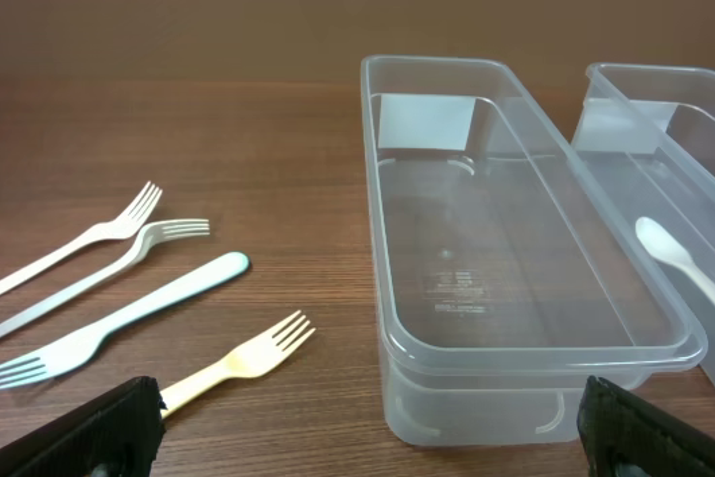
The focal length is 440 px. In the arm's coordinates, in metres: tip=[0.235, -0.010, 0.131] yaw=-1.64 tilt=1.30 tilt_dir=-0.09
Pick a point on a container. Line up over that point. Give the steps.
Container: pixel (528, 301)
Where the gripper would land: below the picture
Offset right in the picture ≈ 0.120 m
Offset up in the picture ≈ 0.159 m
Picture right, in the arm's axes = (cos(yaw), sin(yaw)) = (cos(-1.64), sin(-1.64)) = (-0.069, -0.998)
Picture up, in the arm's axes = (-sin(yaw), cos(yaw)) = (0.998, -0.069)
Move = offset right * picture right + offset up * picture up = 0.120 * (-0.069, -0.998) + 0.159 * (0.998, -0.069) = (0.150, -0.131) m
Target = tip + move = (0.235, -0.010) + (0.150, -0.131) = (0.385, -0.141) m
Distance to move = sqrt(0.150^2 + (-0.131)^2) = 0.199 m
Lined up already (within 0.02 m)? 0.199 >= 0.02, so no
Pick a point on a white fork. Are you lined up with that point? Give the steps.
White fork: pixel (121, 228)
Where the gripper would land: below the picture
Offset right in the picture ≈ -0.188 m
Offset up in the picture ≈ 0.212 m
Picture right, in the arm's axes = (cos(yaw), sin(yaw)) = (cos(-1.64), sin(-1.64)) = (-0.069, -0.998)
Picture up, in the arm's axes = (-sin(yaw), cos(yaw)) = (0.998, -0.069)
Move = offset right * picture right + offset up * picture up = -0.188 * (-0.069, -0.998) + 0.212 * (0.998, -0.069) = (0.225, 0.173) m
Target = tip + move = (0.235, -0.010) + (0.225, 0.173) = (0.460, 0.163) m
Distance to move = sqrt(0.225^2 + 0.173^2) = 0.284 m
Lined up (within 0.02 m)? 0.284 >= 0.02, so no
